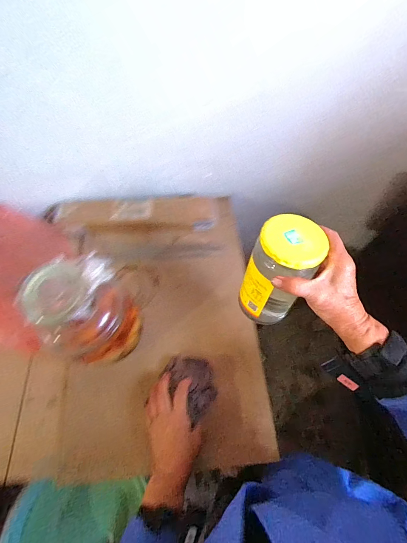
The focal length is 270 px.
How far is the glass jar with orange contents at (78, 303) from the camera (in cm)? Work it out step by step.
Endpoints: (18, 309), (138, 309)
Real size ~ 20.0 cm
Size in pixels = 138 - 18 = 120 px
Distance from the camera = focal length * real size / size in pixels = 270 * 20.0 / 120 = 45.0 cm
